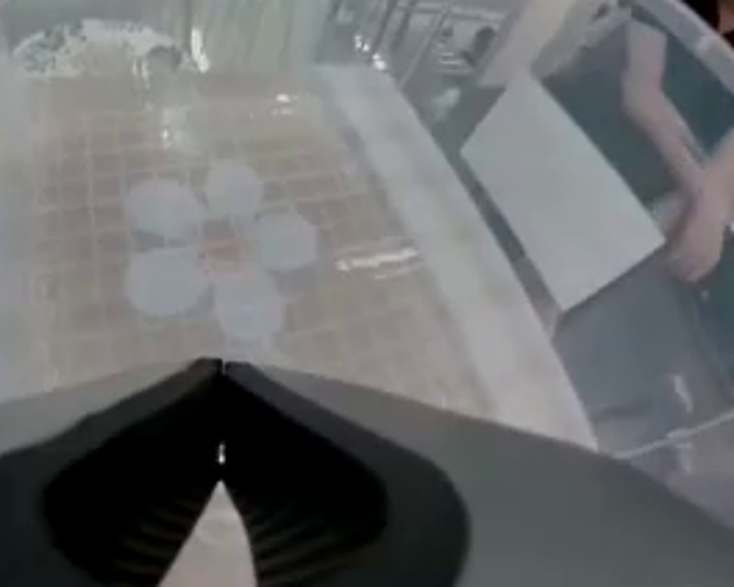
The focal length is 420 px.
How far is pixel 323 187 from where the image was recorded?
0.43 m

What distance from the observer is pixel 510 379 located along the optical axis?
1.422 feet

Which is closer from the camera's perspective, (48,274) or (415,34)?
(48,274)

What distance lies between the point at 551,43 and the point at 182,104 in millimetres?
366

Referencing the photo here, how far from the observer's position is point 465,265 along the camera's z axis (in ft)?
1.53

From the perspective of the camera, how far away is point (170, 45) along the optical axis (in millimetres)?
379

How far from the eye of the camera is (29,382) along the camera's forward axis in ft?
0.83

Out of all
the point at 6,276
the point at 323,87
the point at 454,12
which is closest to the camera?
the point at 6,276

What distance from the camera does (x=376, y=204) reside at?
0.45 meters

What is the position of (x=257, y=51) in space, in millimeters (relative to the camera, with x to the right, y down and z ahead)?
(-120, -288, 437)

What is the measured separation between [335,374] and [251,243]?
13.4 cm

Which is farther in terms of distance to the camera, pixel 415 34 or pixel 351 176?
pixel 351 176

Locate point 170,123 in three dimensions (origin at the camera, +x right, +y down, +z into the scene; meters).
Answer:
(-0.202, -0.174, 0.384)

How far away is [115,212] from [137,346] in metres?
0.13

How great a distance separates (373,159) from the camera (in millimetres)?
477

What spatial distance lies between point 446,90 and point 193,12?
0.904 ft

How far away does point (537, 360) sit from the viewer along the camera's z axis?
0.45m

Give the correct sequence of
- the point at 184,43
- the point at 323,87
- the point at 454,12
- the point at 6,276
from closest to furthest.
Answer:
the point at 6,276 → the point at 454,12 → the point at 184,43 → the point at 323,87

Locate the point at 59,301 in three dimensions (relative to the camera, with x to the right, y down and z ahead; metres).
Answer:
(-0.236, 0.021, 0.281)

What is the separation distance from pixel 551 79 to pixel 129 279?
0.36 m

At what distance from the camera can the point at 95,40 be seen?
0.33m

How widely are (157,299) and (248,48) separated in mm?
321

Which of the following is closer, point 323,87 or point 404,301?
point 404,301
